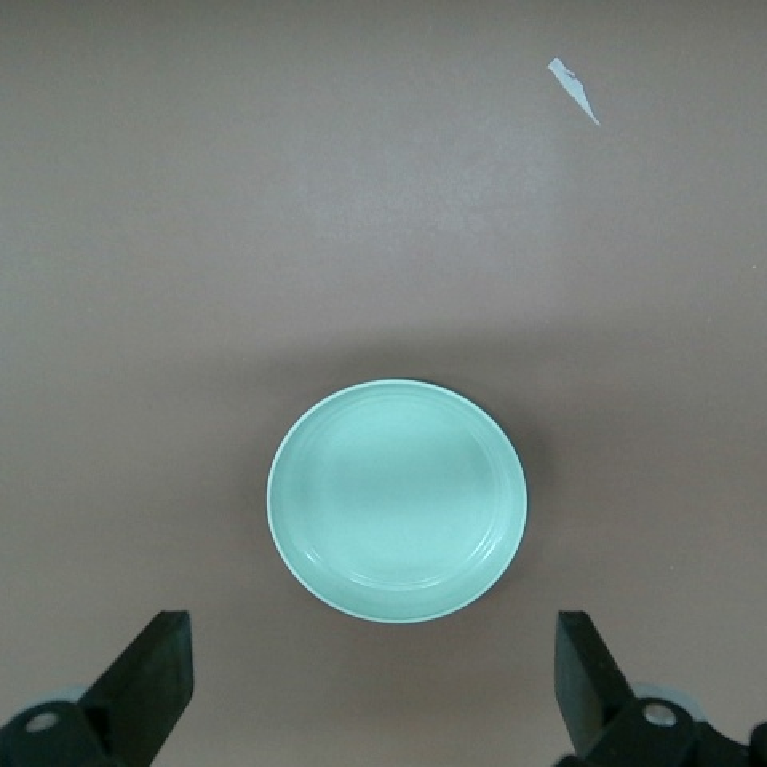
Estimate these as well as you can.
What forward advance puts the fingertips level with the green plate at (397, 486), in centimetres?
It's 31.9 cm.

